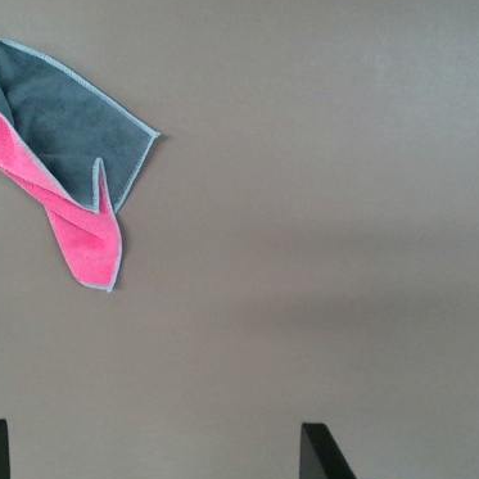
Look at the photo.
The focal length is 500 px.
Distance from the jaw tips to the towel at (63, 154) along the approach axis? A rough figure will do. about 40 cm
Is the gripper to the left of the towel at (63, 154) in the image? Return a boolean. false
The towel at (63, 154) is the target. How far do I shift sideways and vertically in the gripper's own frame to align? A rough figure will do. left: 13 cm, up: 12 cm
